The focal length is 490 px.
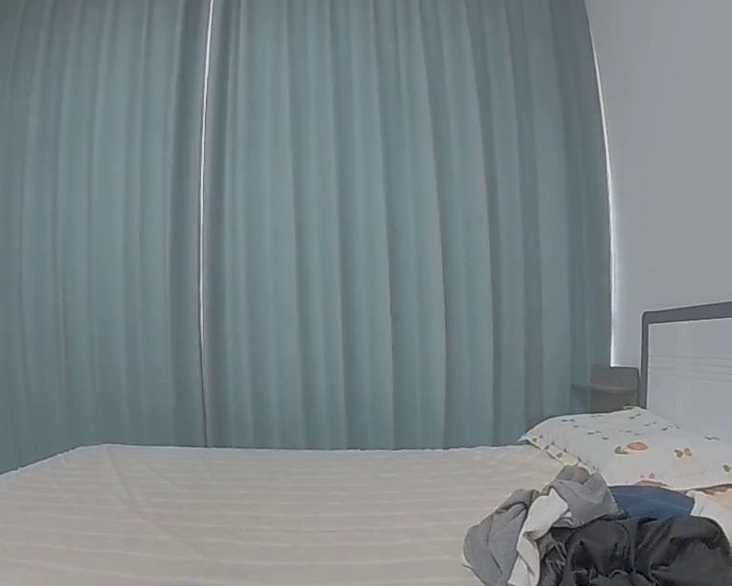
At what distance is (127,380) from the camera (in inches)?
77.60

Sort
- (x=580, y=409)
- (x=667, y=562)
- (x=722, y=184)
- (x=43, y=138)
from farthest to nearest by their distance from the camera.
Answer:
1. (x=43, y=138)
2. (x=580, y=409)
3. (x=722, y=184)
4. (x=667, y=562)

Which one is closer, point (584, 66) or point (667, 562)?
point (667, 562)

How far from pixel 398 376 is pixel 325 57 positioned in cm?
139.8

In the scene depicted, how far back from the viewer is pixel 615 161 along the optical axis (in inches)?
75.57

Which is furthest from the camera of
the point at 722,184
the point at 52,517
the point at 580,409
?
the point at 580,409

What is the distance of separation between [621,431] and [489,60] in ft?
5.339

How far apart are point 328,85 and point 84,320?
4.814 feet

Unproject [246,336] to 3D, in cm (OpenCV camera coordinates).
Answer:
(-48.9, 16.8, 197.6)

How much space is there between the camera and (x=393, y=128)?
204.5 cm

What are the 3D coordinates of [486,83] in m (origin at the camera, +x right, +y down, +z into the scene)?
(0.513, -0.905, 2.062)

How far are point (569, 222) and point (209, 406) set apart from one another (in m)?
1.687

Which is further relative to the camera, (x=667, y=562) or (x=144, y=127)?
(x=144, y=127)

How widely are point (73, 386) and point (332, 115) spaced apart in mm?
1638

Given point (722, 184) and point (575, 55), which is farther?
point (575, 55)

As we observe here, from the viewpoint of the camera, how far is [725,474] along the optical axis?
3.064 feet

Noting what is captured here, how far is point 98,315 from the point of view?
2007 mm

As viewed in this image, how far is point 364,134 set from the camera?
204.5cm

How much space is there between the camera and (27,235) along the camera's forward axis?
2.055 meters

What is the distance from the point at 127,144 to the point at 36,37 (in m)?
0.933

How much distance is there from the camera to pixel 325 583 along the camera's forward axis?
24.34 inches

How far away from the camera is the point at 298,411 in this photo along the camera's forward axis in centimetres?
193.8

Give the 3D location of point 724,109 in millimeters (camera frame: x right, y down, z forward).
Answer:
(992, -551, 1195)
